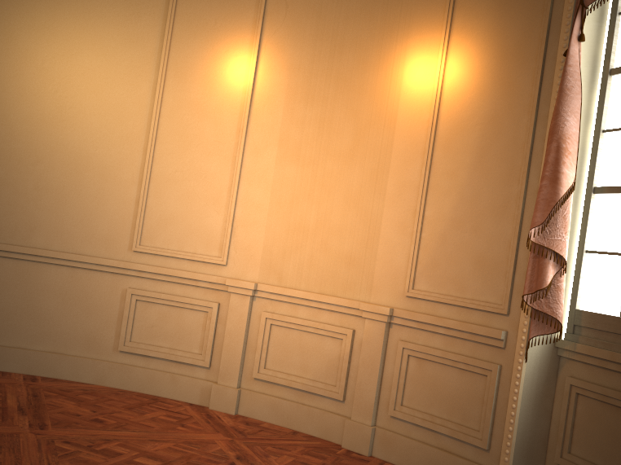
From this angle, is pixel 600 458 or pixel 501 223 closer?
pixel 600 458

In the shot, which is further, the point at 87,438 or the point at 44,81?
the point at 44,81

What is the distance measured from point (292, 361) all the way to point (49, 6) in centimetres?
303

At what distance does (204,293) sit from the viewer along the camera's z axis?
499 centimetres

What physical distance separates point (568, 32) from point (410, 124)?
106 centimetres

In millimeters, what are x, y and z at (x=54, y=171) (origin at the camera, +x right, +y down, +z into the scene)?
(-1824, -435, 5129)

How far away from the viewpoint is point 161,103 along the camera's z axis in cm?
513

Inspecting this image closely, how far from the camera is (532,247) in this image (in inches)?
142

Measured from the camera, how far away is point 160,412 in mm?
4566

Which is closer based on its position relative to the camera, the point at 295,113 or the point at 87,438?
the point at 87,438

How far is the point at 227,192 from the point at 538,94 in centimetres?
218

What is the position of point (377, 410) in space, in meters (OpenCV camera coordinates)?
(0.40, 1.07, 4.33)

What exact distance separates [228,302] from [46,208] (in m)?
1.47

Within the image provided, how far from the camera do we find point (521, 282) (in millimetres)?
3747

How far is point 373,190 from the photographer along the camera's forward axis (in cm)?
452

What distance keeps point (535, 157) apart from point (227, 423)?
244cm

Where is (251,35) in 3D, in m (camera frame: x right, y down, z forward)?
(-0.41, -1.37, 5.02)

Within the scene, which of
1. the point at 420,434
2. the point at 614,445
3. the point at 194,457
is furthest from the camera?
the point at 420,434

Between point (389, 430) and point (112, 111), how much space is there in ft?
9.54

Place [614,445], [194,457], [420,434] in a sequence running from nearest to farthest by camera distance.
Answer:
[614,445]
[194,457]
[420,434]

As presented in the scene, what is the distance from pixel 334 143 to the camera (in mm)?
4708

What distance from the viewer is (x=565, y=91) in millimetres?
3571

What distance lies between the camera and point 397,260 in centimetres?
436
